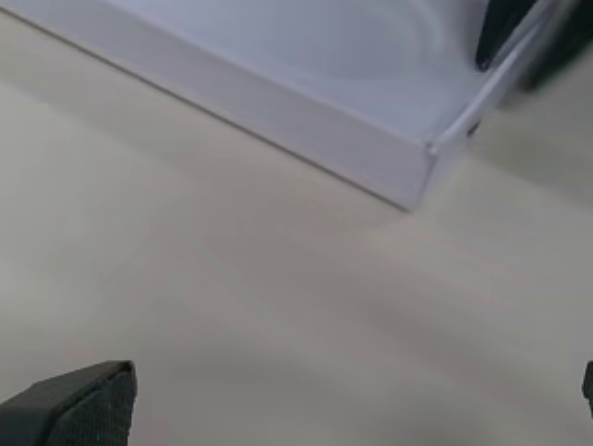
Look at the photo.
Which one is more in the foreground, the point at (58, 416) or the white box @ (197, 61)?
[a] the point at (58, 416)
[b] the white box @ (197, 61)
a

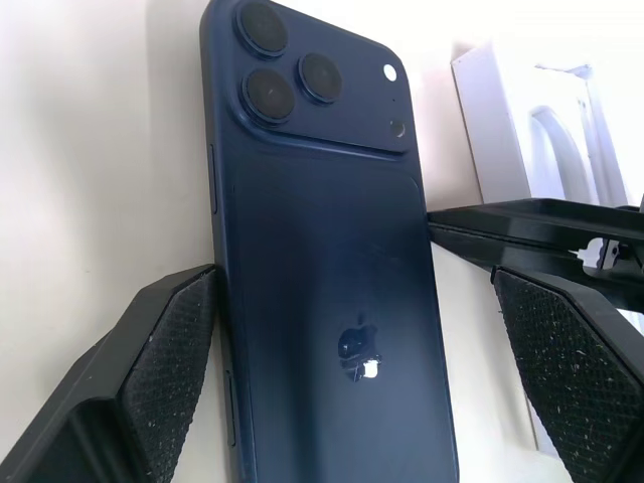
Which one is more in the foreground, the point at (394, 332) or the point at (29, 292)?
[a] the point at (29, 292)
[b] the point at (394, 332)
a

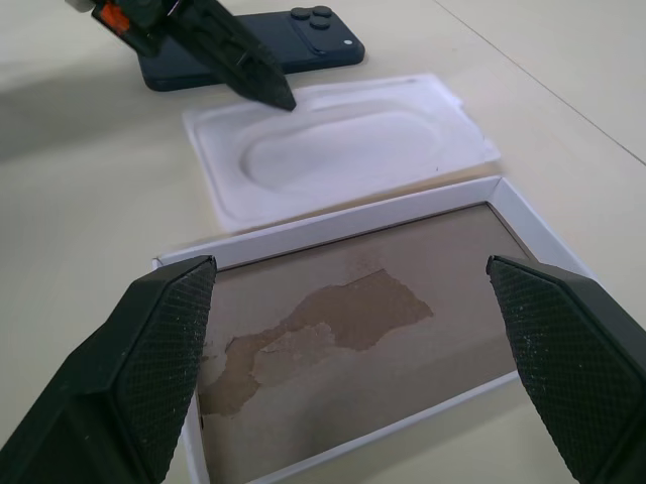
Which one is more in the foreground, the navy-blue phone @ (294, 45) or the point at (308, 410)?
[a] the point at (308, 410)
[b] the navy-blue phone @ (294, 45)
a

